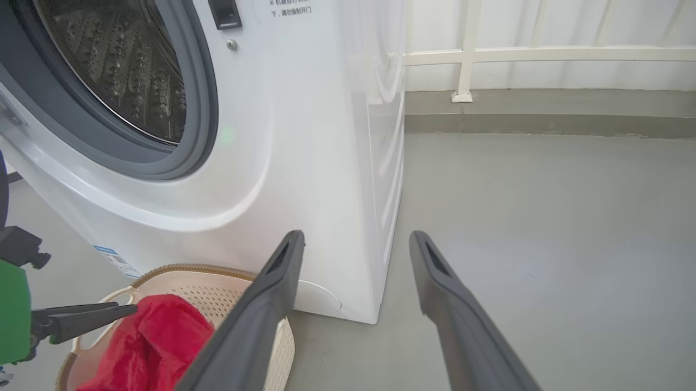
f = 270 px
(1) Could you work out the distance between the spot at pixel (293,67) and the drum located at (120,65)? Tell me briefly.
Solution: approx 19.2in
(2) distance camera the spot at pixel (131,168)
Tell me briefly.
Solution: The camera is 13.9in from the spot at pixel (131,168).
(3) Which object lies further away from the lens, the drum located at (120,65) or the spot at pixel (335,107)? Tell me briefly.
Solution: The drum located at (120,65), I'd say.
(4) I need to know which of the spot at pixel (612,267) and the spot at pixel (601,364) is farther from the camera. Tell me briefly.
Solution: The spot at pixel (612,267) is further.
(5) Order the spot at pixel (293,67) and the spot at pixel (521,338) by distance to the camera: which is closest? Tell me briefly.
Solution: Should be the spot at pixel (293,67).
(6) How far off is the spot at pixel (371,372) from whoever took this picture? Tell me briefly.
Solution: Maybe 15.7in.
